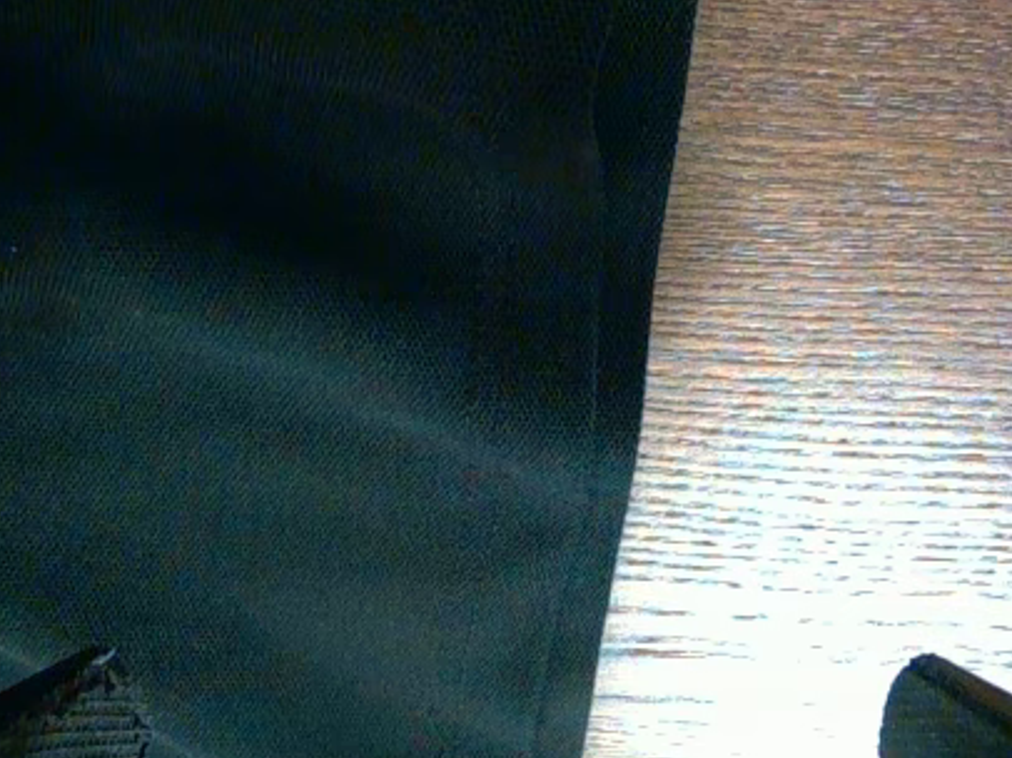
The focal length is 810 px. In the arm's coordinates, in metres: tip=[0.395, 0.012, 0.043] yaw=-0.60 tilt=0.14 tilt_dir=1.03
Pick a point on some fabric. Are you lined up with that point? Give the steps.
Fabric: pixel (195, 218)
Going straight down, the gripper lands at: (514, 511)
Gap right in the picture ≈ -0.051 m
Gap up in the picture ≈ 0.051 m
Picture right, in the arm's axes = (cos(yaw), sin(yaw)) = (cos(-0.60), sin(-0.60)) = (0.825, -0.565)
Picture up, in the arm's axes = (-sin(yaw), cos(yaw)) = (0.565, 0.825)
Move = gap right · picture right + gap up · picture up = -0.051 · (0.825, -0.565) + 0.051 · (0.565, 0.825) = (-0.013, 0.071) m
Goal = tip + move = (0.395, 0.012) + (-0.013, 0.071) = (0.382, 0.083) m
Distance to move = √((-0.013)² + 0.071²) = 0.072 m
Lined up (within 0.02 m)? 0.072 ≥ 0.02, so no
